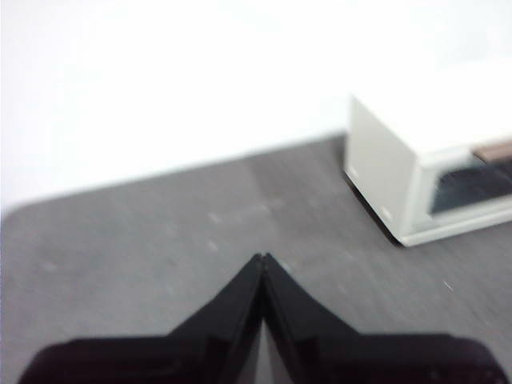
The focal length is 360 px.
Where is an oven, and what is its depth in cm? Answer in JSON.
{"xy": [416, 168], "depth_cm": 49.1}
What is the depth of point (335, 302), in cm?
54.1
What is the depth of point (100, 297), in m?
0.588
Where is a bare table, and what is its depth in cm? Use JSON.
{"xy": [160, 240], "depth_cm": 67.7}
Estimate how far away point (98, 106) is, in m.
0.713
